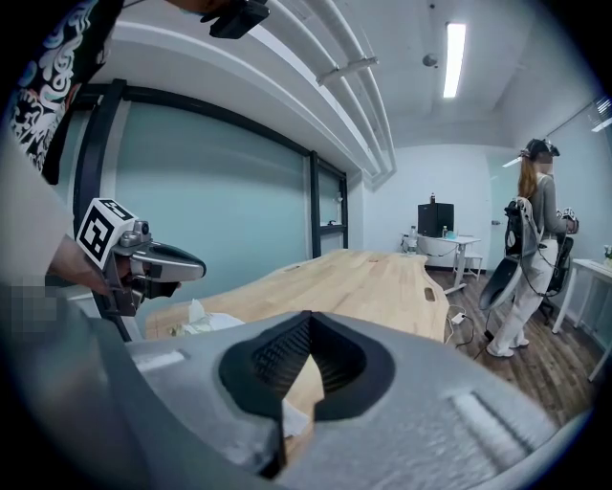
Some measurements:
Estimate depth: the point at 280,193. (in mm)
1261
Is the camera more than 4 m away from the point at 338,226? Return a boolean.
False
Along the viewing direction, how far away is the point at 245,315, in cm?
39.5
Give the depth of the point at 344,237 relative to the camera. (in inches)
92.9
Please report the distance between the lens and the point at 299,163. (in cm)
143.9
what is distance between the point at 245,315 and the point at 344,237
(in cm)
213.4
